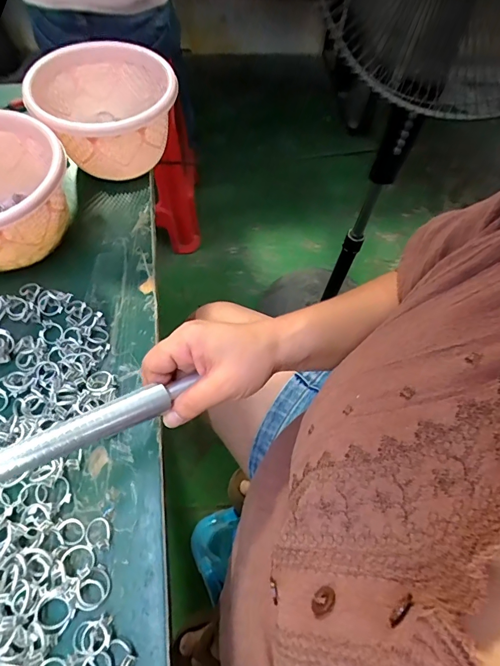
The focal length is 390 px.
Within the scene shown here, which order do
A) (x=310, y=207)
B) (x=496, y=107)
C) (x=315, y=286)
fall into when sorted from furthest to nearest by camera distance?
1. (x=310, y=207)
2. (x=315, y=286)
3. (x=496, y=107)

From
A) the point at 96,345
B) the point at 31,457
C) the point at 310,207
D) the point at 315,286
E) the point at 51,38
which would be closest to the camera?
the point at 31,457

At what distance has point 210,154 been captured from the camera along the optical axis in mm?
1438

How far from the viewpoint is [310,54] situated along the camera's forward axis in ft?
4.896

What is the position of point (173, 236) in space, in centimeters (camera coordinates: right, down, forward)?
(-24.1, -30.2, 122.6)

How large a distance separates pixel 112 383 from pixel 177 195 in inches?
36.46

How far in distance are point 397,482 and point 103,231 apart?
0.373 meters

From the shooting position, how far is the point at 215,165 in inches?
57.25

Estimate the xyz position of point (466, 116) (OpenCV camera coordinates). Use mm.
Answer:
(278, -278, 501)

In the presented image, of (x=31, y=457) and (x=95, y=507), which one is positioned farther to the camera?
(x=95, y=507)

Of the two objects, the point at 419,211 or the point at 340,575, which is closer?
the point at 340,575

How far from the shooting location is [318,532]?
20.1 centimetres

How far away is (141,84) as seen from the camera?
1.457 ft

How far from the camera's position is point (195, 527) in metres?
0.941

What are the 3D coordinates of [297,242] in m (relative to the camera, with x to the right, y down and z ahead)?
(0.167, -0.320, 1.384)

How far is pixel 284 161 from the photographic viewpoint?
1.381 metres

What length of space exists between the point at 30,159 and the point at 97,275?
13.5cm

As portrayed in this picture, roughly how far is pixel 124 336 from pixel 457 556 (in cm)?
30.1

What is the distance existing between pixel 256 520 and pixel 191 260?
1.121 m

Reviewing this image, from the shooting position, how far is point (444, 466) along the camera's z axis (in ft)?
0.566

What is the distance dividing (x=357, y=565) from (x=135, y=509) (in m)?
0.180

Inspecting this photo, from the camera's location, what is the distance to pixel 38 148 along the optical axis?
0.380m

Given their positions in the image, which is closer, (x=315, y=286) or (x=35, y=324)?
(x=35, y=324)
